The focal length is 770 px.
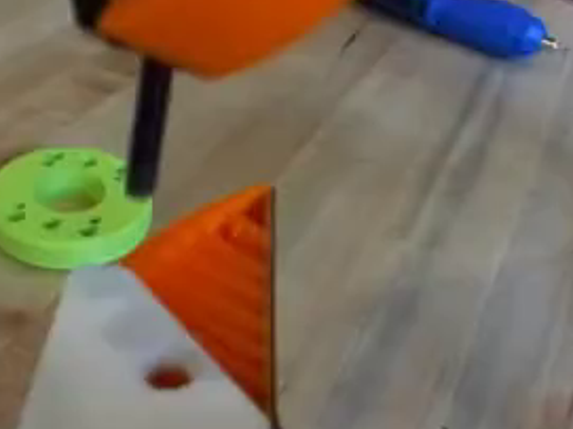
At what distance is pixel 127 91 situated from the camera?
21.93 inches

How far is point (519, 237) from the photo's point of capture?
0.491 meters

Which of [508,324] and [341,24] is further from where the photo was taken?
[341,24]

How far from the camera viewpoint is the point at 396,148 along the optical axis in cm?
55.0

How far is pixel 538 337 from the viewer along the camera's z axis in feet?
1.388

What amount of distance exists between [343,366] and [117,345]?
279 millimetres

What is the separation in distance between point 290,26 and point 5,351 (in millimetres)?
307

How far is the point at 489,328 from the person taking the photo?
423 mm

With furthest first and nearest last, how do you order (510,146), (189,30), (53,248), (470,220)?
(510,146)
(470,220)
(53,248)
(189,30)

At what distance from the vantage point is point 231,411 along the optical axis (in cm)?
10.6

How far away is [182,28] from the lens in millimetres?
98

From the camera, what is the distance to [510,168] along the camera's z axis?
0.556 m

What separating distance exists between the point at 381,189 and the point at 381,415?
0.182m

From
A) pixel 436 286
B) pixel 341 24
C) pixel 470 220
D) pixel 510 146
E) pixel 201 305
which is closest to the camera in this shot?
pixel 201 305

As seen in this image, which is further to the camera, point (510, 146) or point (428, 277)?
point (510, 146)

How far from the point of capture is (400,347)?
401 mm

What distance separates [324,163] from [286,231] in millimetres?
81

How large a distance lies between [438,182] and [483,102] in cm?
13.6

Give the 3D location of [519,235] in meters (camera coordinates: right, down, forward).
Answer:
(0.147, 0.013, 0.493)

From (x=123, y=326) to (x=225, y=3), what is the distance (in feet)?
0.178

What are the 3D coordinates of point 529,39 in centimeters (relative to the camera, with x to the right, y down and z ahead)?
(21.4, -15.5, 68.0)

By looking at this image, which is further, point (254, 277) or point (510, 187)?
point (510, 187)

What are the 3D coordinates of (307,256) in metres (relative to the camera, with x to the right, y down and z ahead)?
(0.012, 0.024, 0.444)
